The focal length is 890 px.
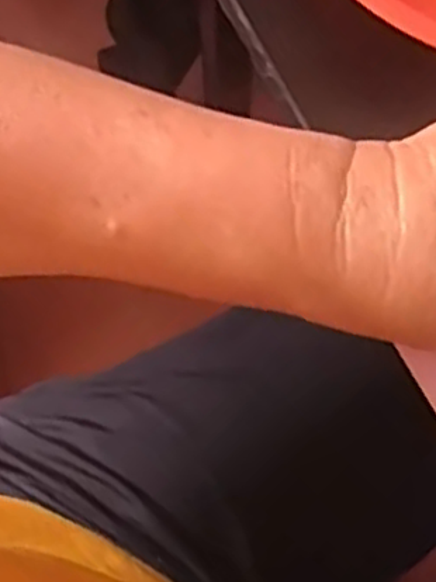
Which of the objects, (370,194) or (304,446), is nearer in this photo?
(370,194)

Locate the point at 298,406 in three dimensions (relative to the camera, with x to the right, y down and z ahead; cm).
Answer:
(3.7, 5.4, 40.8)

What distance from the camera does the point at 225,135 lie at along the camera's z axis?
0.240 m

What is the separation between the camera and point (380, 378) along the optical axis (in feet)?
1.311

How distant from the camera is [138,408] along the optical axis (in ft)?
1.390

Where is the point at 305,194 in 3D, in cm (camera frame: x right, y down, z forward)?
(2.3, -2.5, 23.6)

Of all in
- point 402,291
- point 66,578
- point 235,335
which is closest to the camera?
point 402,291

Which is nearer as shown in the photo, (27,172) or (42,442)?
(27,172)

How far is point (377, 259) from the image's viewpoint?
232 millimetres

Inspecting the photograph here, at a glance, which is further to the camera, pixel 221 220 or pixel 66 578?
pixel 66 578

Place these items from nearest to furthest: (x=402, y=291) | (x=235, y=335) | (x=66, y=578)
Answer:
1. (x=402, y=291)
2. (x=66, y=578)
3. (x=235, y=335)

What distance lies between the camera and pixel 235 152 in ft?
0.780

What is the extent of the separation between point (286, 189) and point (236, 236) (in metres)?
0.018

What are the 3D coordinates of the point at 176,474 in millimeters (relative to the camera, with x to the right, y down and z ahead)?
(-19, 83, 398)

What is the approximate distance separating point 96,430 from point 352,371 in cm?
12.3

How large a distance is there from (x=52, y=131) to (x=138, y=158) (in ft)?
0.081

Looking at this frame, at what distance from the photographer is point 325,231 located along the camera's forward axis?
234 millimetres

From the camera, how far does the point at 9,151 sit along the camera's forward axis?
0.794 ft

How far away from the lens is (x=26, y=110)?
0.245 meters

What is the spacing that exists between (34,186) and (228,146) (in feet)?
0.175

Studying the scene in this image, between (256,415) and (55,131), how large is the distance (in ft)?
0.672

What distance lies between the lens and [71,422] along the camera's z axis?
429 mm

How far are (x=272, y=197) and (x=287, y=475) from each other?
0.198 m
